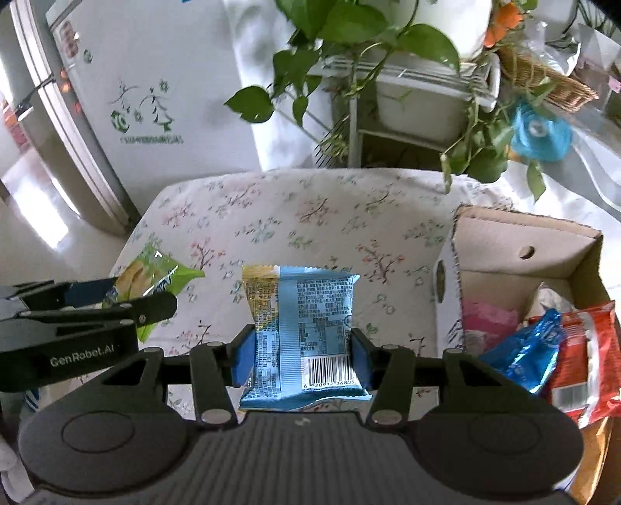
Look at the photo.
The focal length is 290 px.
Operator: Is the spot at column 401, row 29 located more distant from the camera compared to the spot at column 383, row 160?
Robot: no
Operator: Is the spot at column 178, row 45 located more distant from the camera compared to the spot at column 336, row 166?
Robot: no
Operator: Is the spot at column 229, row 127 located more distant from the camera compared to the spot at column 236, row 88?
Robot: yes
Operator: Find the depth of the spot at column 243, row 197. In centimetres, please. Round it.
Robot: 39
